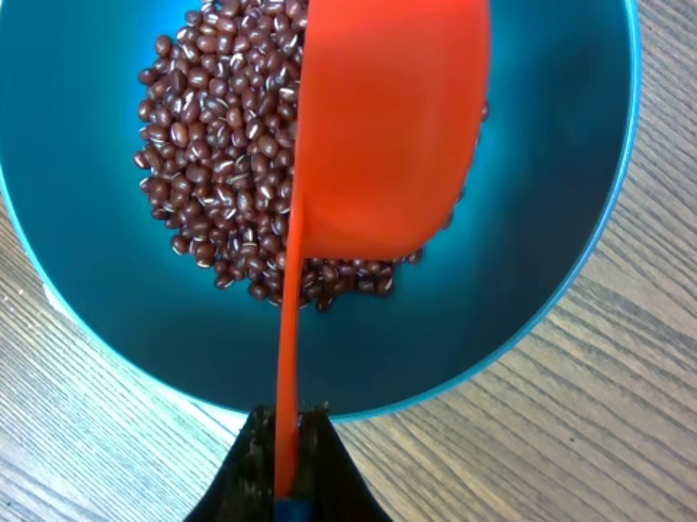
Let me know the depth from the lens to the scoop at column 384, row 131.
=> 3.8 inches
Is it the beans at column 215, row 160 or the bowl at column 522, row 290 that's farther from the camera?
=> The beans
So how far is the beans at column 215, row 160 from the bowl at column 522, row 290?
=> 4.2 inches
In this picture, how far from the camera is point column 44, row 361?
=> 9.6 inches
